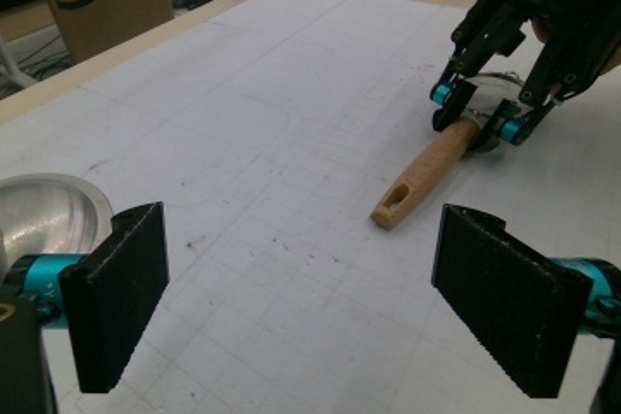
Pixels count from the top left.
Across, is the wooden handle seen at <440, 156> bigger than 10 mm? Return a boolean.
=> True
